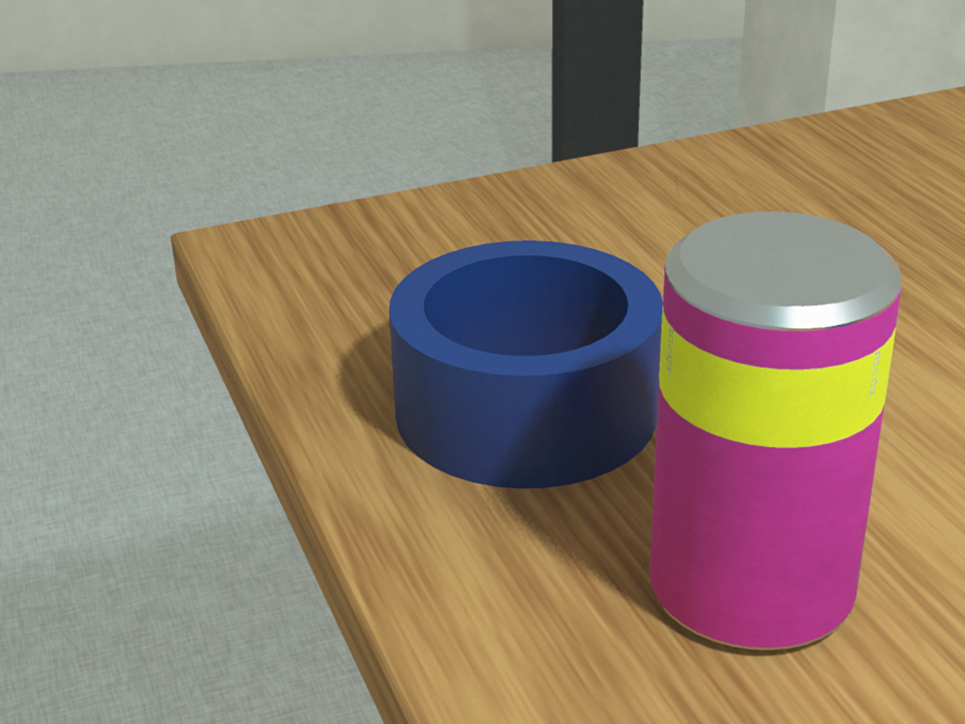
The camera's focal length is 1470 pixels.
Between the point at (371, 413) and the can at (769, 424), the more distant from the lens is the point at (371, 413).
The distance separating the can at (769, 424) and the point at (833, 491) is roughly 3.3 centimetres.
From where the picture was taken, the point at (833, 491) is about 42.0 centimetres away.
